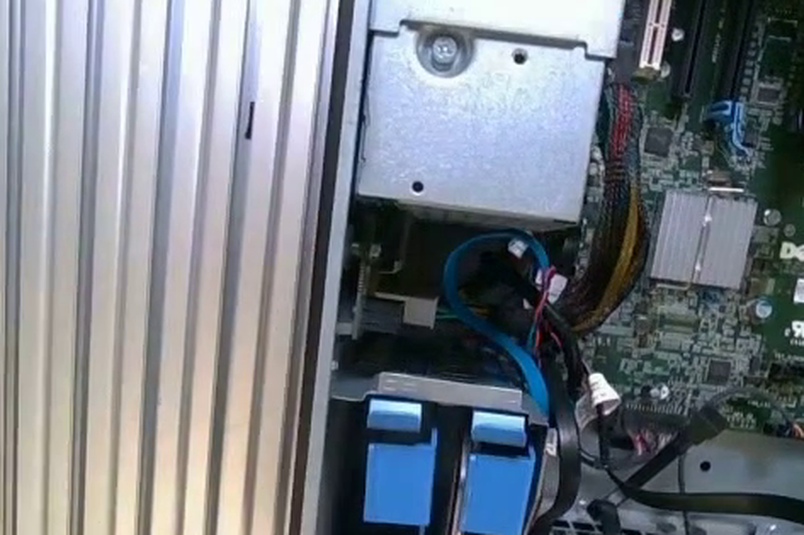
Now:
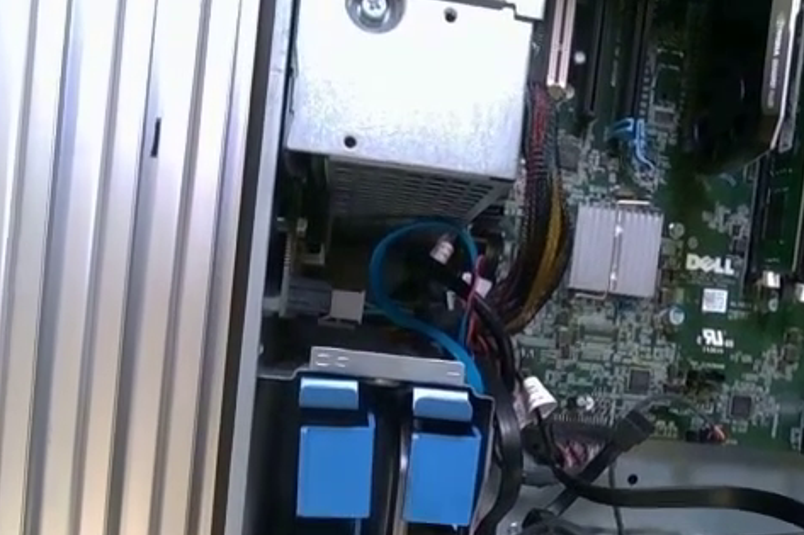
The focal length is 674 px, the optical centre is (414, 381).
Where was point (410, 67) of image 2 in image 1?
[478, 111]
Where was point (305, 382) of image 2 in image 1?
[373, 405]
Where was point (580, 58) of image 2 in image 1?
[677, 36]
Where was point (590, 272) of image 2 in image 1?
[674, 262]
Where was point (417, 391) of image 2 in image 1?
[476, 415]
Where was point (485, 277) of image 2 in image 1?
[561, 274]
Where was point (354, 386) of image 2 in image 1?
[418, 410]
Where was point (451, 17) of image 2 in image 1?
[520, 59]
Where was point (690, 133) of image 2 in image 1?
[796, 115]
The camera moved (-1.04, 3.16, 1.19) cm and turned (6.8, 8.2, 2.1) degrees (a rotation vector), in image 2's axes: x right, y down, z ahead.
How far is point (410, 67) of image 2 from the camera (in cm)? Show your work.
Same point in image 1: (478, 111)
Lens distortion: small
Corrected for the turn = (478, 111) rotated by (-6.8, -8.2, -2.1) degrees = (373, 200)
Parallax in y = 200 - 67 = 133 px
Pixels from centre = 200 - 381 = -181 px
Depth = (focal length · move down - pixels from centre · move ahead) / parallax = (674 · 3.16 - (-181) · 1.19) / 133 = (2129.84 - (-215.39)) / 133 = 2345.23 / 133 = 17.6 cm
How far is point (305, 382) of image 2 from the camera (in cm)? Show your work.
Same point in image 1: (373, 405)
Lens distortion: small
Corrected for the turn = (373, 405) rotated by (-6.8, -8.2, -2.1) degrees = (276, 491)
Parallax in y = 491 - 382 = 109 px
Pixels from centre = 491 - 381 = 110 px
Depth = (focal length · move down - pixels from centre · move ahead) / parallax = (674 · 3.16 - 110 · 1.19) / 109 = (2129.84 - 130.9) / 109 = 1998.94 / 109 = 18.3 cm
